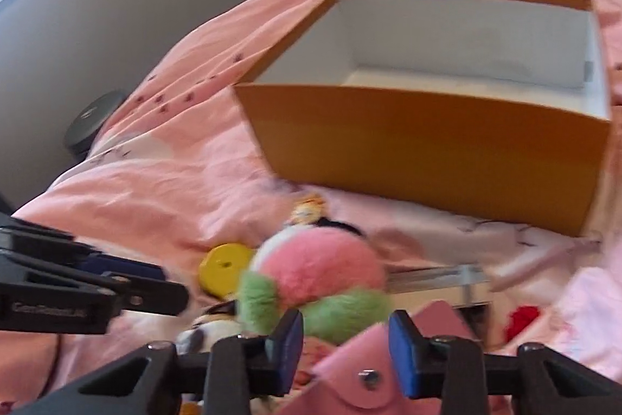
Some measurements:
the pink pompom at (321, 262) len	2.7 in
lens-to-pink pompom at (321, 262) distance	9.1 in
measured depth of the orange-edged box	9.8 in
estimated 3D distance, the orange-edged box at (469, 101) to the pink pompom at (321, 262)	5.5 in
